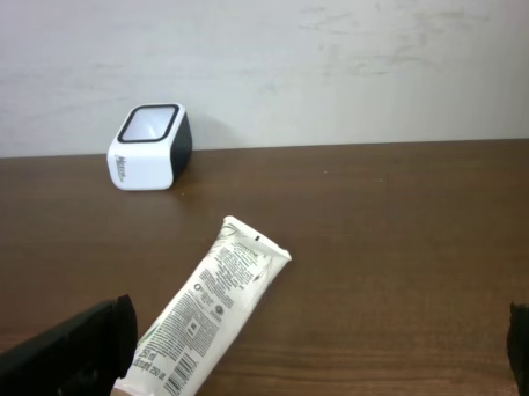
three-part end effector move to the barcode - left 85 mm / down 138 mm / forward 92 mm
claw alignment to the tube - left 84 mm / down 129 mm
approach-axis distance from the gripper tips to the tube - 120 mm
